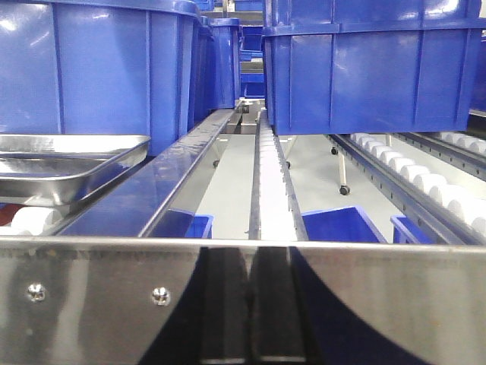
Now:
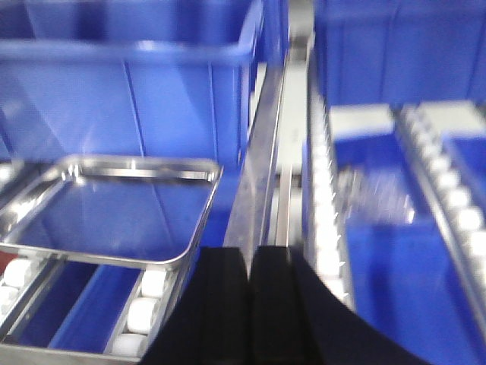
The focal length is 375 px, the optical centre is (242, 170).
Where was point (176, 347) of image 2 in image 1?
on the gripper
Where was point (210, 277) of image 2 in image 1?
on the gripper
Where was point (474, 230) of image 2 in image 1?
[426, 181]
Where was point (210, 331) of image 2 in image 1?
on the gripper
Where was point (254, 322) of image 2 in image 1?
on the gripper
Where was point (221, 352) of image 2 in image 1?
on the gripper
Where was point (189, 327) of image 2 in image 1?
on the gripper
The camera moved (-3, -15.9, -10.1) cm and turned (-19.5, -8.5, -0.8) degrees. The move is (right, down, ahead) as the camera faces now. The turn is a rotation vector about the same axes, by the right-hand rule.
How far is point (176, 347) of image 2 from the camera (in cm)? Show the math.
In image 1: it moves with the camera, so can't triangulate
Depth ≈ 7.5 cm
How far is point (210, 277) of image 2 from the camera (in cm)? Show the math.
In image 1: it moves with the camera, so can't triangulate
Depth ≈ 10.2 cm
